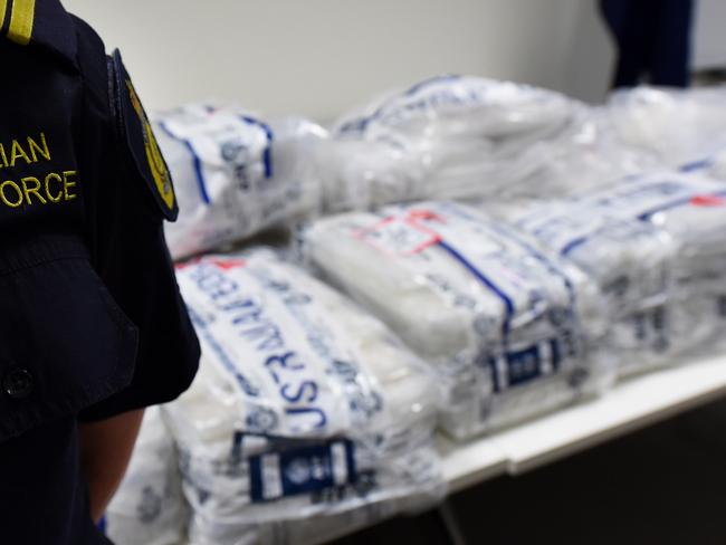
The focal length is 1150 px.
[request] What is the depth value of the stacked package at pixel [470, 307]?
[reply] 113.7 cm
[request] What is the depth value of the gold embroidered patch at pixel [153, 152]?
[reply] 77.0 cm
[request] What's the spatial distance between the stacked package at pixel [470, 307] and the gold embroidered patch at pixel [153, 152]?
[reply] 45.7 cm
